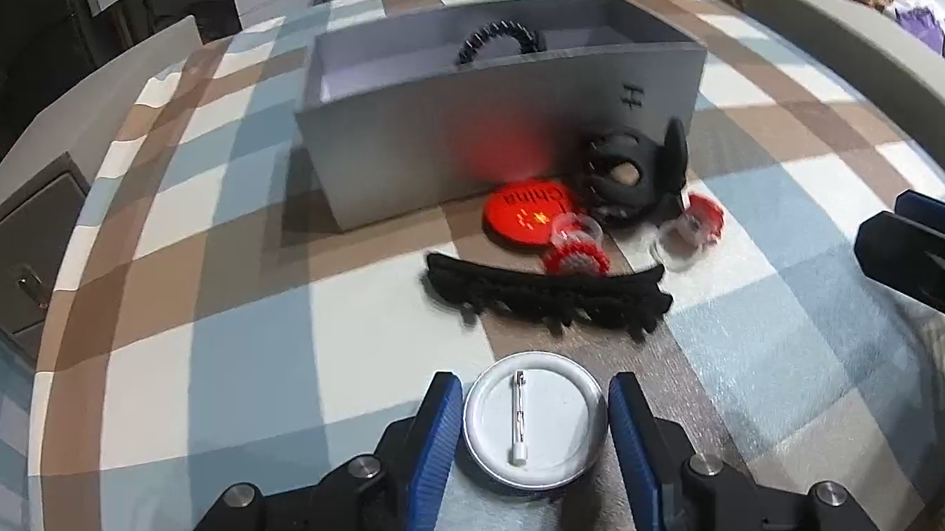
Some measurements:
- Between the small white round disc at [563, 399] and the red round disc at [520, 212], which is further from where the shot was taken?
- the red round disc
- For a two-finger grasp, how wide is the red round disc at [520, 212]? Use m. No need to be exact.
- 0.03 meters
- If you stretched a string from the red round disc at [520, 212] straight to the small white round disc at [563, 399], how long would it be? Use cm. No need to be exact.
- 8 centimeters
